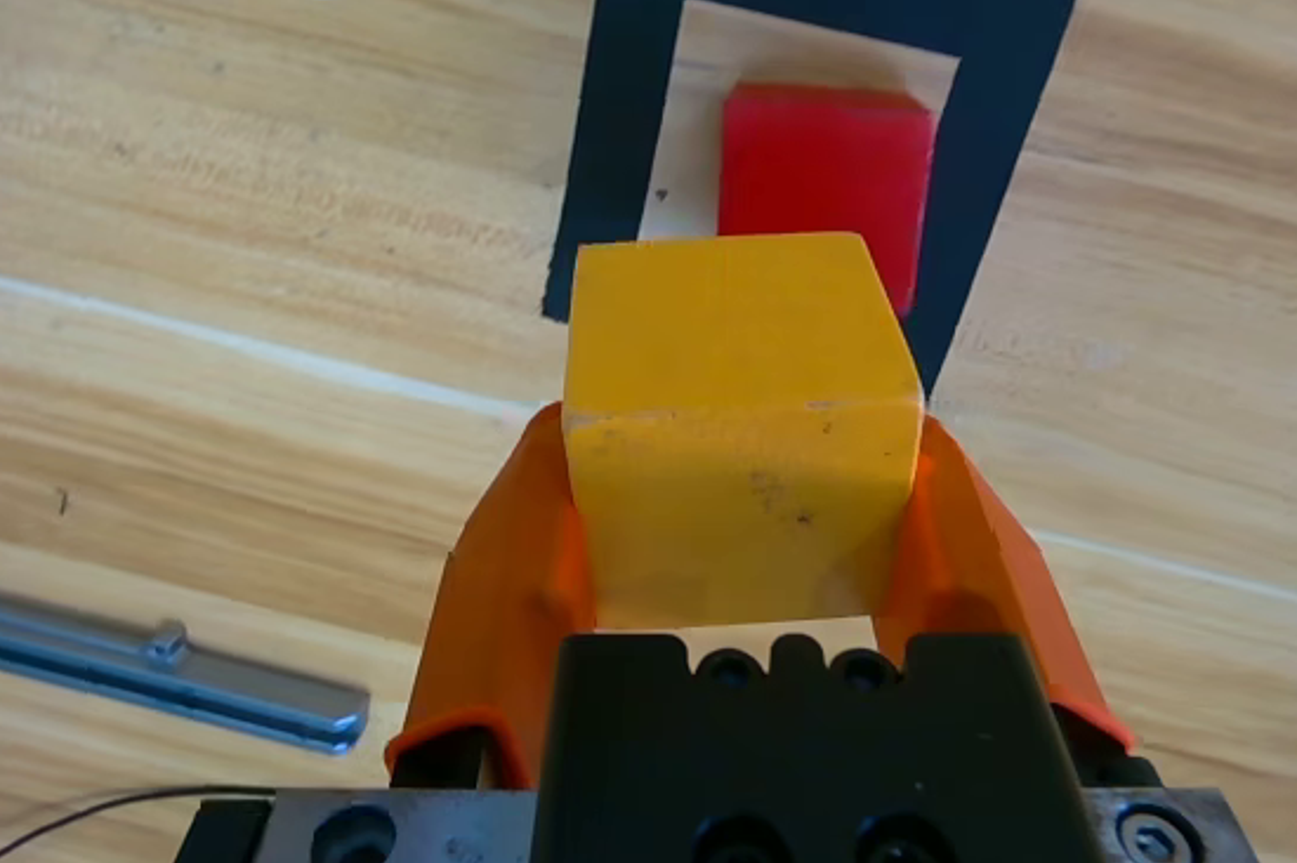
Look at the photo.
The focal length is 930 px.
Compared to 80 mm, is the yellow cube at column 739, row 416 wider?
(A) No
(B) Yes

(A) No

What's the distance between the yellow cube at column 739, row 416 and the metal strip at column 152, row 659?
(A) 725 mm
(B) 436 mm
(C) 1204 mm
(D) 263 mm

(D) 263 mm

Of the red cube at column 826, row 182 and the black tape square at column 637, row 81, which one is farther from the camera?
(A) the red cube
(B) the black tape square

(B) the black tape square

